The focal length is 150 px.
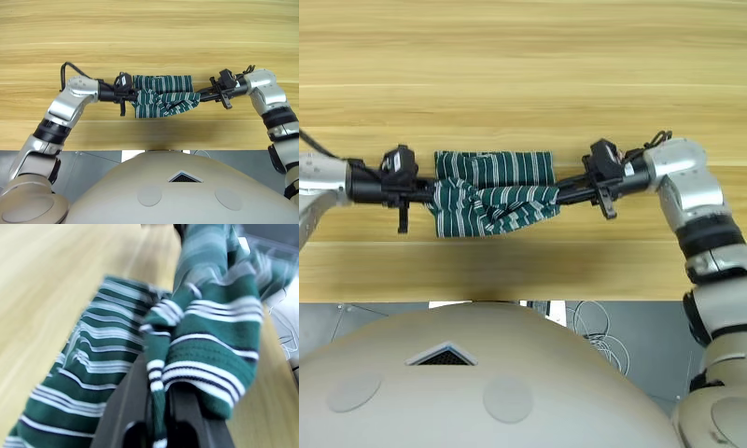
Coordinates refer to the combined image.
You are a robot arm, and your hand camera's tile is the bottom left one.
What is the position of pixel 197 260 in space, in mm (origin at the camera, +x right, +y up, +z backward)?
(38, 60, -130)

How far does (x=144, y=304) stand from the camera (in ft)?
0.792

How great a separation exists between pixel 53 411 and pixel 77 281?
8.63 inches

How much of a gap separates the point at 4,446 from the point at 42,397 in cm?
4.8

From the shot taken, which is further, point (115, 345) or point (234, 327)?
point (115, 345)

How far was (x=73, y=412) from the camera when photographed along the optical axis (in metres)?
0.132

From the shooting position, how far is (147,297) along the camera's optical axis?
25.8 cm

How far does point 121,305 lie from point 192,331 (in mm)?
190

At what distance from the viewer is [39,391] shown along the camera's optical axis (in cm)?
13.8

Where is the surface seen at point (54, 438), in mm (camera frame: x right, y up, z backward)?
(-74, -80, -117)

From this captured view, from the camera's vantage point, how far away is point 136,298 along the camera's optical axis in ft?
0.831

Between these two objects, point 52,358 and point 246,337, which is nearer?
point 246,337

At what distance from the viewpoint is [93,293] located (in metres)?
0.257

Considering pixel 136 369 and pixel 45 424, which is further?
pixel 45 424

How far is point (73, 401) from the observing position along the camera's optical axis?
13.8 centimetres

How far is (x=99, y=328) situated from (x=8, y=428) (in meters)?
0.129

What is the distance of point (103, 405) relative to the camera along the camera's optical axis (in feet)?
0.457

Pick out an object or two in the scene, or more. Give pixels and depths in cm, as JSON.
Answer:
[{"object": "cloth", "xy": [207, 344], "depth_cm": 6.1}]
